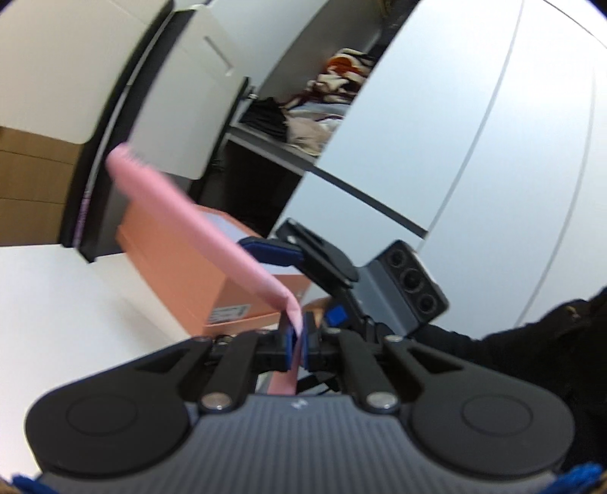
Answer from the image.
If I'm looking through this camera, how far away is the surface at (236, 165)? Reply in plain English. Answer: 93.5 cm from the camera.
How much larger is the depth of the surface at (342, 33) than that of the surface at (265, 100)? Reply in plain English. Answer: Around 14.9 cm deeper.
closer one? the surface at (425, 132) / the surface at (102, 199)
Reply in plain English. Answer: The surface at (102, 199) is the nearer one.
what is distance between the surface at (265, 100) and the surface at (425, 132)
Reply in plain English. Answer: About 51.4 cm.
Quick check: how far is the surface at (309, 326) from the surface at (240, 186)? Reply in plain English. Answer: Just about 95.9 cm.
